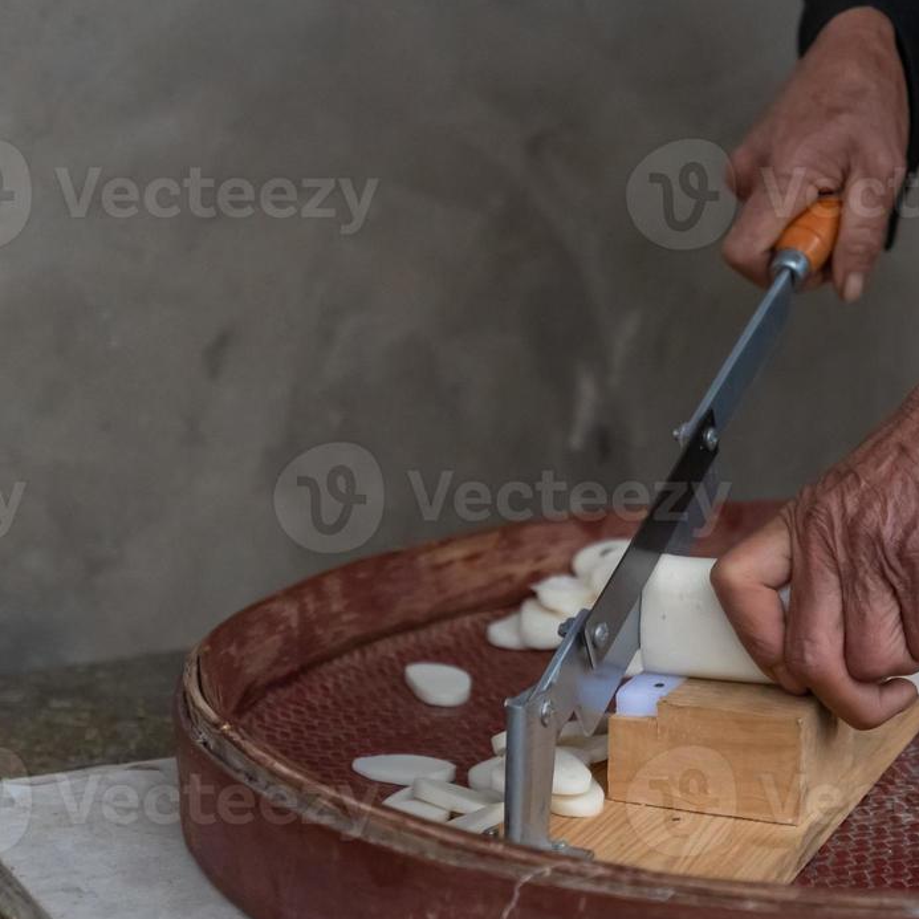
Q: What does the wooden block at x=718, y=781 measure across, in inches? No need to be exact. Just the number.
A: 4
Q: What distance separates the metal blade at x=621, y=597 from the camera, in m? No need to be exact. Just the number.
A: 1.18
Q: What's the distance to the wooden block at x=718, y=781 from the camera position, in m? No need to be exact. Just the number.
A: 1.15
